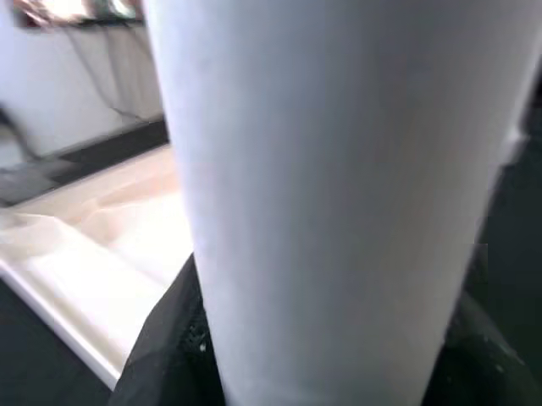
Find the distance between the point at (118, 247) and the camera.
23.9 cm
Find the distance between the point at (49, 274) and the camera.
20.6 cm
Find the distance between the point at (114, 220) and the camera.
26.6 cm
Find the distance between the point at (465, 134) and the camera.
4.2 cm
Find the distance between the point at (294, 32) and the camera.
3.7 cm
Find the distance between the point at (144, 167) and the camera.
31.8 cm
